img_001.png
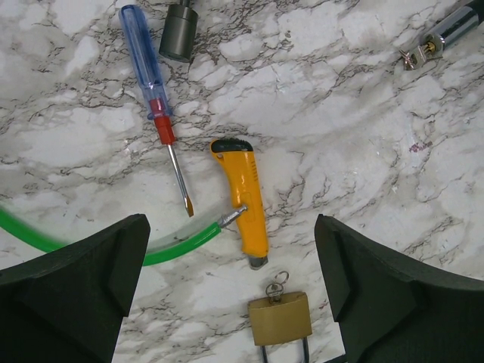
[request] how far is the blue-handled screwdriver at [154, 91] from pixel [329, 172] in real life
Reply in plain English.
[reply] Just about 0.188 metres.
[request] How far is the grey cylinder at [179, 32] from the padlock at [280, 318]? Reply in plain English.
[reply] About 0.298 metres apart.
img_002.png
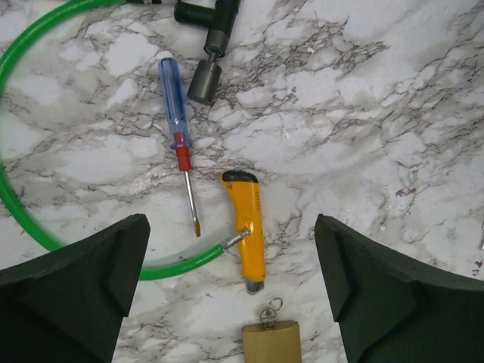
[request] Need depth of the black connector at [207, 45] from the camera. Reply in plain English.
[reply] About 0.302 metres from the camera.
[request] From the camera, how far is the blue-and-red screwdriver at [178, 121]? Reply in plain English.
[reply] The camera is 0.312 metres from the blue-and-red screwdriver at [178, 121].
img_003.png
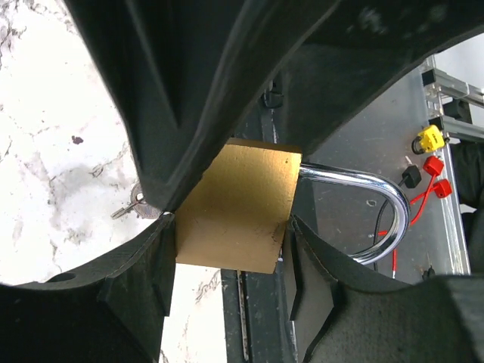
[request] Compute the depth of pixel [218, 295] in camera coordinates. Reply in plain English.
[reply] I'd say 0.325 metres.
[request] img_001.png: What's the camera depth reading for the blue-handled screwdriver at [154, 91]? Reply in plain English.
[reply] Its depth is about 0.263 metres.
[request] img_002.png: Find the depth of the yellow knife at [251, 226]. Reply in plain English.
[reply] I'd estimate 0.322 metres.
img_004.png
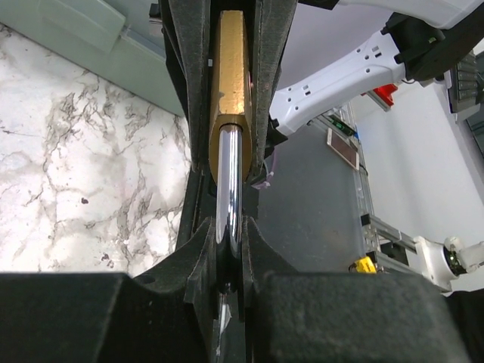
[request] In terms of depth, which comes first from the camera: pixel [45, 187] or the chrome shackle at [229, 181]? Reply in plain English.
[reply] The chrome shackle at [229, 181] is in front.
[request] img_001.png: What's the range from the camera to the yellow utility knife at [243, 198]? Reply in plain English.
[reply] It's roughly 0.287 metres from the lens.
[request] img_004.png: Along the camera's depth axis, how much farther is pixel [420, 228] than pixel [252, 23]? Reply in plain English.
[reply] Looks like 2.059 metres.
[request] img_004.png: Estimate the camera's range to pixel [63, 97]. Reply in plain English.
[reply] It's about 0.425 metres away.
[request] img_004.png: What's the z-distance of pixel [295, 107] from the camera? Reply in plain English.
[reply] About 0.456 metres from the camera.
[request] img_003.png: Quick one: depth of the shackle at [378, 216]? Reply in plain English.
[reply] 0.489 metres.
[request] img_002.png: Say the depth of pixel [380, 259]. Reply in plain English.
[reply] Depth: 0.088 metres.
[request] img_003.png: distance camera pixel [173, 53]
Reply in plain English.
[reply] Its depth is about 0.067 metres.
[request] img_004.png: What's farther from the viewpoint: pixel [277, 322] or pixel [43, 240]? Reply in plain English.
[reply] That would be pixel [43, 240].
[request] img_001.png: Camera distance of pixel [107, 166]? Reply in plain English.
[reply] Around 0.291 metres.
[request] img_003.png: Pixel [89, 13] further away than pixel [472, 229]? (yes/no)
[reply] no
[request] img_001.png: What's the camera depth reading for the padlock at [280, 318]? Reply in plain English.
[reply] 0.321 metres, roughly.
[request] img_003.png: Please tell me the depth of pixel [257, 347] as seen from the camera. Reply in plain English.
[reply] 0.342 metres from the camera.
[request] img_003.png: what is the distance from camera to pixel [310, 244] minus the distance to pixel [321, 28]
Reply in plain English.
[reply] Roughly -0.034 metres.
